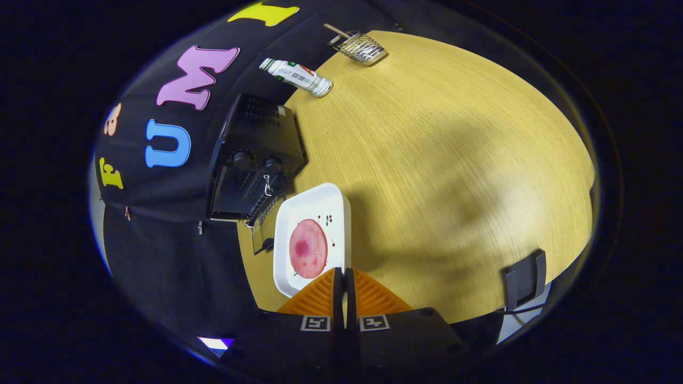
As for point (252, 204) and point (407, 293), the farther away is point (252, 204).
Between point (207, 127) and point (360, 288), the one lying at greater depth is point (207, 127).
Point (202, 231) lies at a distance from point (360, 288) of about 131.1 centimeters.
